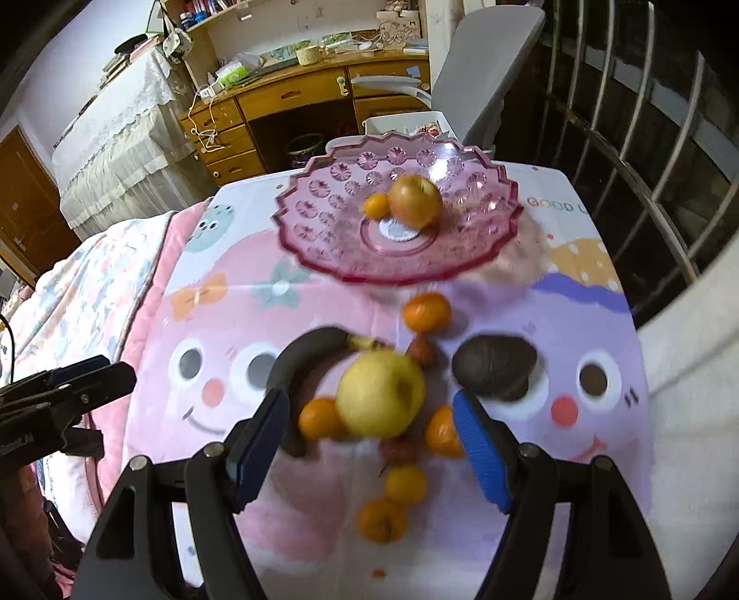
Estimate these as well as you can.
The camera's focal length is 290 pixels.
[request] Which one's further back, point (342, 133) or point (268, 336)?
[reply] Point (342, 133)
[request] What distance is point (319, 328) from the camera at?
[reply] 10.4 inches
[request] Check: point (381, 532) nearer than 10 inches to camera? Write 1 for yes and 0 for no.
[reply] 1
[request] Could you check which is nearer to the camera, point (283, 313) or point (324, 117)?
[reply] Point (283, 313)
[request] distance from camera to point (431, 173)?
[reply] 13.6 inches
